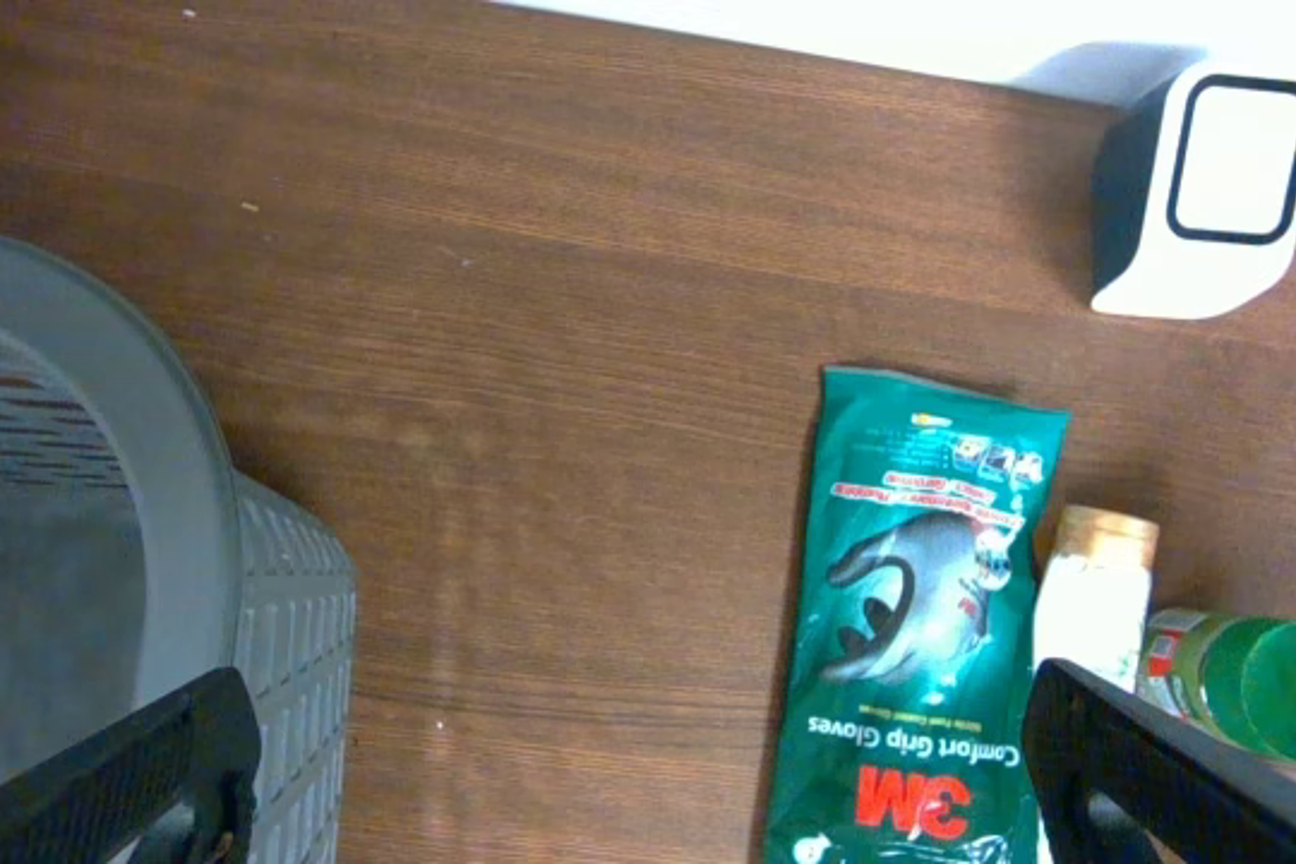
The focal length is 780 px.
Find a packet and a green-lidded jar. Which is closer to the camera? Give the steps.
Packet: pixel (901, 788), depth: about 40.4 cm
Green-lidded jar: pixel (1254, 675), depth: about 36.6 cm
Depths: 36.6 < 40.4
Answer: green-lidded jar
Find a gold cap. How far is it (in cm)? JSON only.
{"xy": [1105, 536], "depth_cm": 41.5}
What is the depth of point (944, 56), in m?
0.48
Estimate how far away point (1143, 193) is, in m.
0.42
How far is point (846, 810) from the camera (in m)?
0.41
